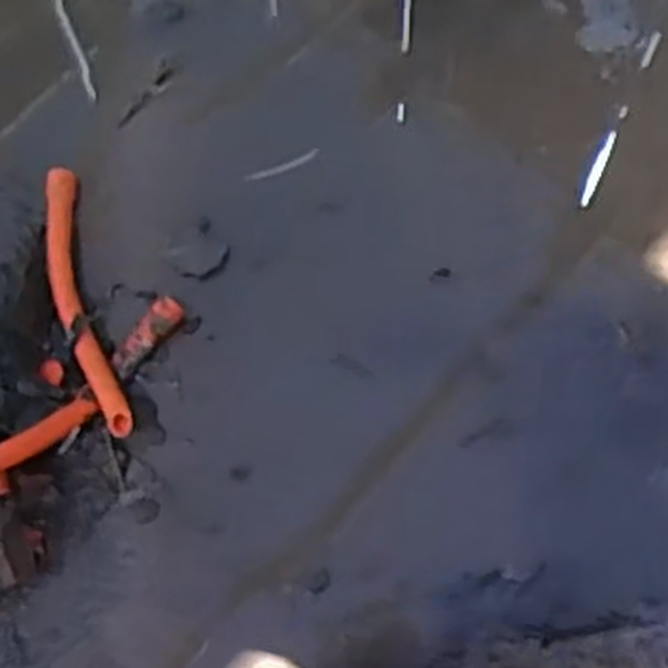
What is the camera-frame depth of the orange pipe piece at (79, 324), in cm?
93.6
